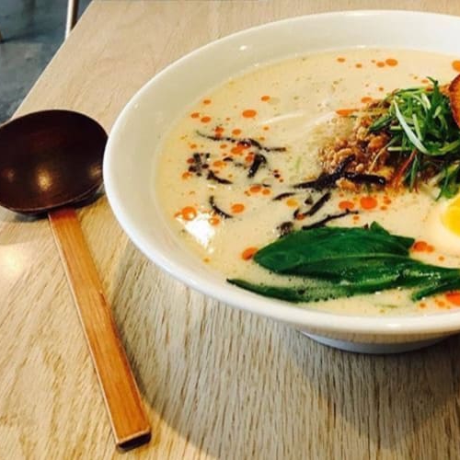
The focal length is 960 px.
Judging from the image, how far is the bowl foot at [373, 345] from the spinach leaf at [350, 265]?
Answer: 1.4 in
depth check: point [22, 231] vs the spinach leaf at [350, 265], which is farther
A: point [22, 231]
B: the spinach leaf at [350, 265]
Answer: A
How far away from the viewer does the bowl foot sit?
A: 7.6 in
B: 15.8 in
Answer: B
